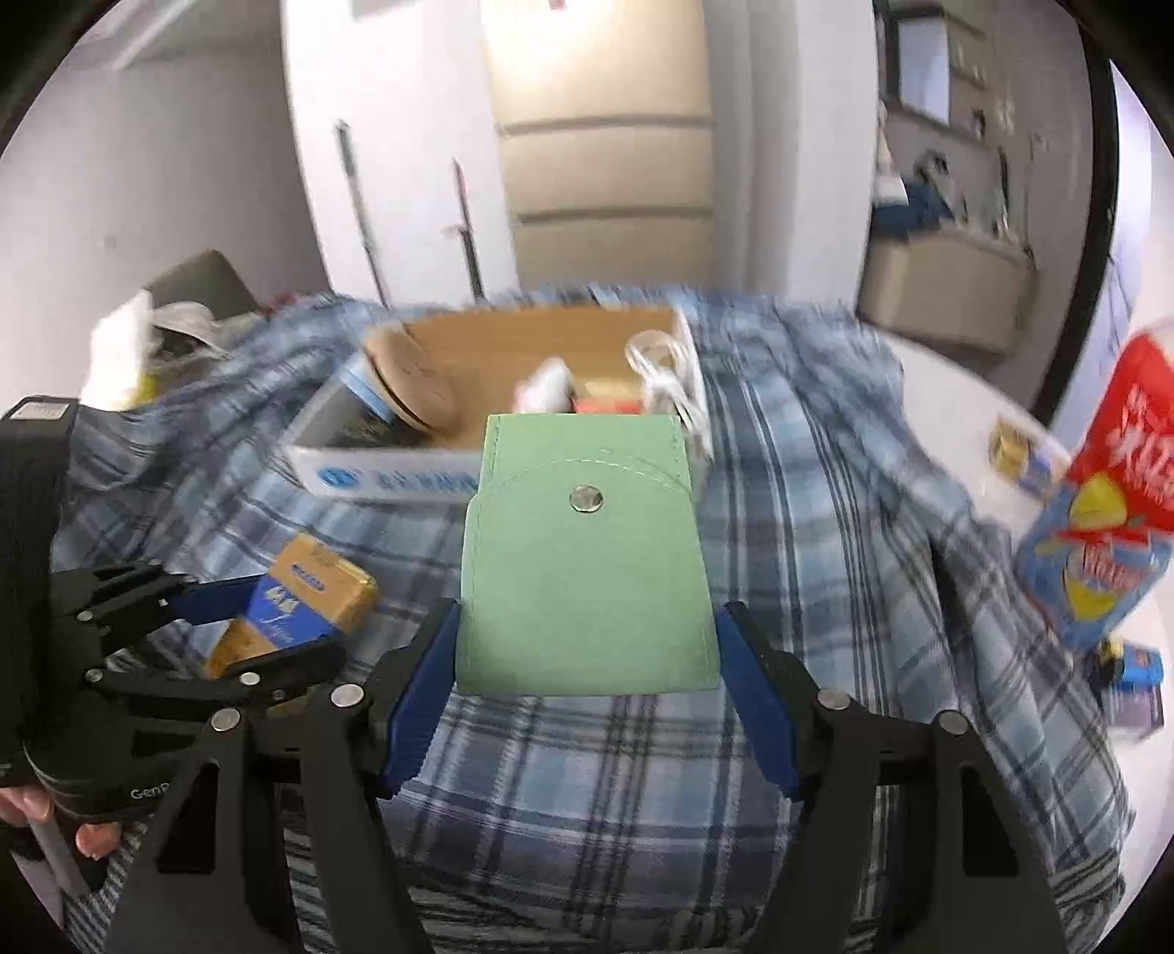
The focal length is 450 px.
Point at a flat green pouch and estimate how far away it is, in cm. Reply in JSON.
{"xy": [584, 566], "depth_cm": 12.2}
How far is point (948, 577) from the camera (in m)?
0.15
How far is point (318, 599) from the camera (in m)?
0.16
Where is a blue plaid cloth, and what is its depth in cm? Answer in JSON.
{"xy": [822, 514], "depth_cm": 21.6}
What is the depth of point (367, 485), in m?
0.23
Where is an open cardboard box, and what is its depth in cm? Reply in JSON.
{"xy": [422, 475], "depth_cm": 22.1}
